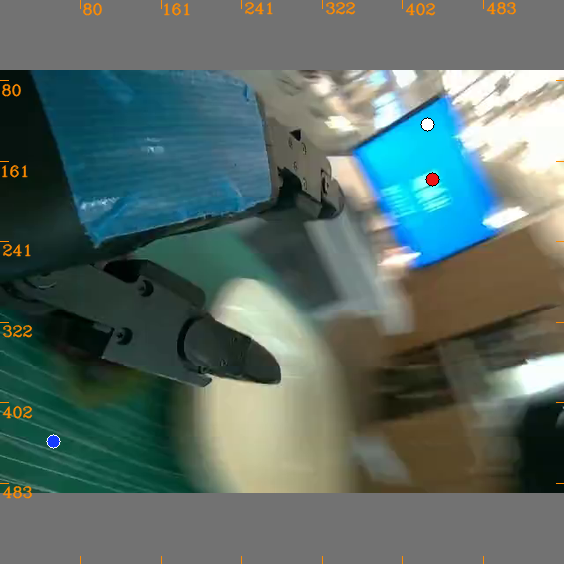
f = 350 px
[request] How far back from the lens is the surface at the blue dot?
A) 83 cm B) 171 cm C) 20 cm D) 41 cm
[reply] C
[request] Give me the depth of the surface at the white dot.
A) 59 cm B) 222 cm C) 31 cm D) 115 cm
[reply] D
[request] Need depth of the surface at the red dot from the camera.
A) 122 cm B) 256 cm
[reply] A
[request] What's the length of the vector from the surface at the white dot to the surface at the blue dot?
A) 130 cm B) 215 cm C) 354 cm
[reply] A
